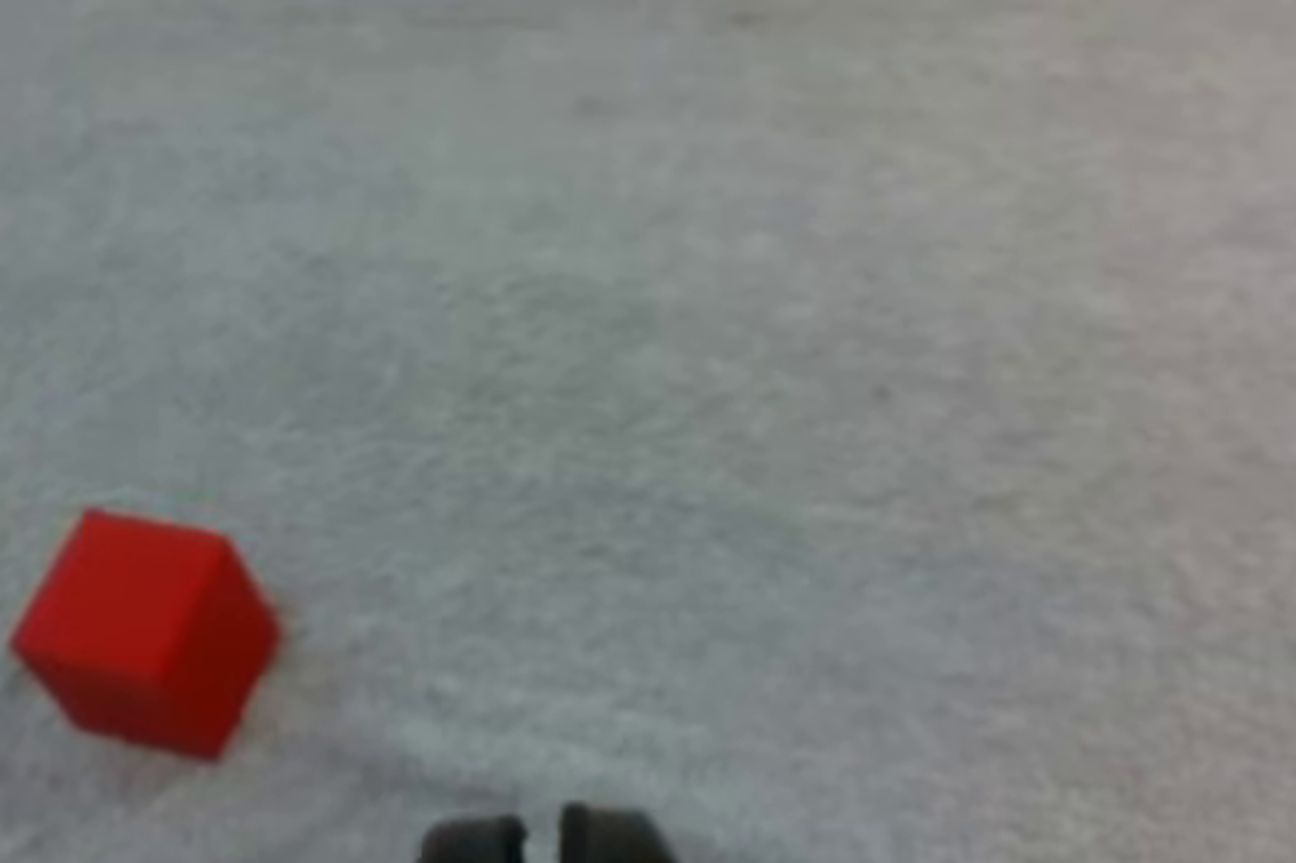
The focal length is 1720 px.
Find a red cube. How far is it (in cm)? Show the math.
Location: (148, 626)
Endpoints: (45, 577), (251, 683)
Size in the image = √((251 − 45)² + (683 − 577)²) = 232 px
Actual size ≈ 4.9 cm
Distance = focal length × actual size / size in the image = 1720 × 4.9 / 232 = 36.3 cm
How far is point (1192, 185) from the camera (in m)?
0.41
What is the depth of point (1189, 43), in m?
0.45
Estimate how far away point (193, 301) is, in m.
0.47
